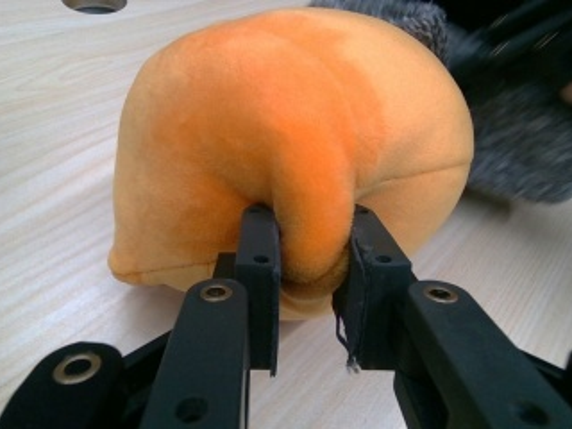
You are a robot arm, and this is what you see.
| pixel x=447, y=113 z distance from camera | 9.9 cm |
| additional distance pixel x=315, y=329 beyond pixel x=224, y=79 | 9.5 cm |
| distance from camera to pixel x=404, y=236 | 11.8 cm |
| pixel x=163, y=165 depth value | 9.5 cm |
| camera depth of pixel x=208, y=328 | 6.2 cm |
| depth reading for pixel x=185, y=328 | 6.1 cm |
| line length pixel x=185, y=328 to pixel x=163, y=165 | 4.7 cm |
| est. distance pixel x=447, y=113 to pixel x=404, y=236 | 3.8 cm |
